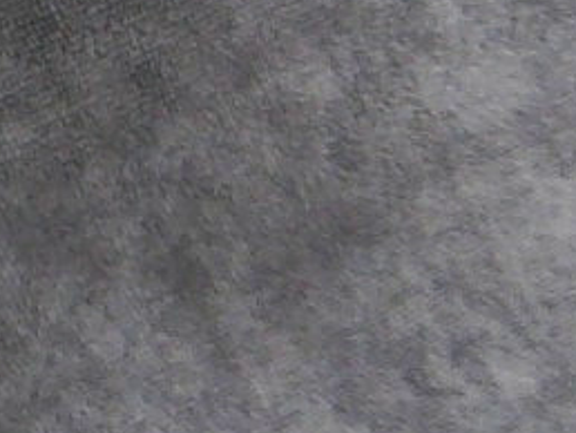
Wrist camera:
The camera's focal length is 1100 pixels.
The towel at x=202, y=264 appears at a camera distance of 19.8 cm.
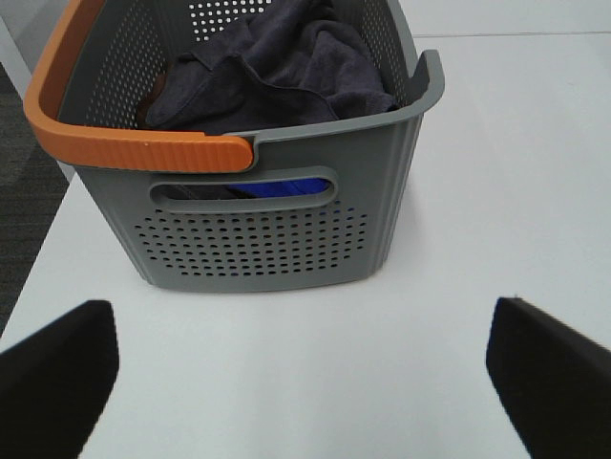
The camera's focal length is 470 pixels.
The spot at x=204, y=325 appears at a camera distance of 39.9 cm.
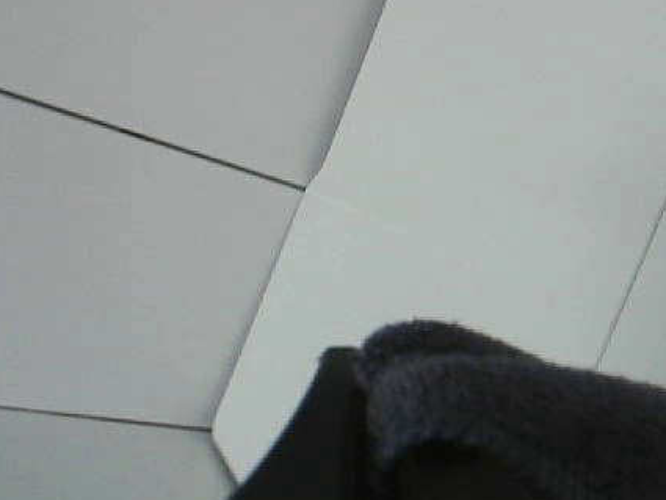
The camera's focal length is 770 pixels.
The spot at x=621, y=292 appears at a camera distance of 66.4 cm.
